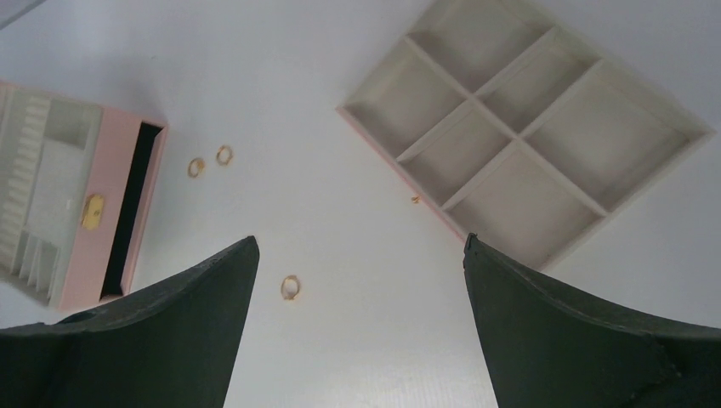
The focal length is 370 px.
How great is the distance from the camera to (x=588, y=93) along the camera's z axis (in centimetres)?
27.6

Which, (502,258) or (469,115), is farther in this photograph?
(469,115)

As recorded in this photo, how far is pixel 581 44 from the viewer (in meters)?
0.269

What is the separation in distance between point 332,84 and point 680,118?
11.12 inches

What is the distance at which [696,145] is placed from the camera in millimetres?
236

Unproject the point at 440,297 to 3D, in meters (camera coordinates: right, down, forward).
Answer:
(0.066, 0.081, 0.316)

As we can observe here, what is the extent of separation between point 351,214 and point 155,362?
0.279 meters

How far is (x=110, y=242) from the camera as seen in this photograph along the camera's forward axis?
16.62 inches

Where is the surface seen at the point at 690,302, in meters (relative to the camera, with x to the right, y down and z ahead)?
(0.227, 0.068, 0.251)

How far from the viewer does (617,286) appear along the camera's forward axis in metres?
0.267

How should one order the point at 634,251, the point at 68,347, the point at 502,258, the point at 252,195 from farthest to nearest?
the point at 252,195, the point at 634,251, the point at 502,258, the point at 68,347

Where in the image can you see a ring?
(291,287)

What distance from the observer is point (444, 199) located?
12.31 inches

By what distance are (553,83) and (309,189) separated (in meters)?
0.235

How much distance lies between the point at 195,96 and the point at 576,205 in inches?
16.54

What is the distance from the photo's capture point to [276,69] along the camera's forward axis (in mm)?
396

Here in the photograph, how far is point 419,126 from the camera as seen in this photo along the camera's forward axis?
0.326m

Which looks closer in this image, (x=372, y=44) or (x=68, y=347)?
(x=68, y=347)

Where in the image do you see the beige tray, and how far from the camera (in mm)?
(519, 127), 294 mm
